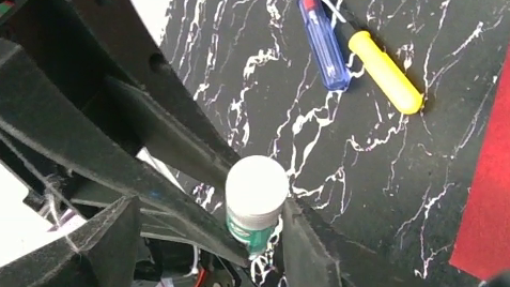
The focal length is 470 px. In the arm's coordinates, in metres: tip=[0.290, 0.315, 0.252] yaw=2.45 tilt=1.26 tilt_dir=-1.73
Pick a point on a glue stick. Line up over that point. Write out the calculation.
Glue stick: at (259, 179)
Spot straight below the gripper: (230, 205)
Error right in the picture: about 0.009 m
Error up in the picture: about 0.009 m
Picture right, in the arm's axes = (cos(yaw), sin(yaw)) = (cos(2.45), sin(2.45)) = (-0.770, 0.638)
Picture up, in the arm's axes = (-sin(yaw), cos(yaw)) = (-0.638, -0.770)
Move = error right * picture right + error up * picture up = 0.009 * (-0.770, 0.638) + 0.009 * (-0.638, -0.770) = (-0.013, -0.001) m
New position = tip + move = (0.290, 0.315) + (-0.013, -0.001) = (0.277, 0.314) m
Length of the move = sqrt((-0.013)^2 + (-0.001)^2) = 0.013 m
Already lined up (within 0.02 m)? 0.013 < 0.02, so yes
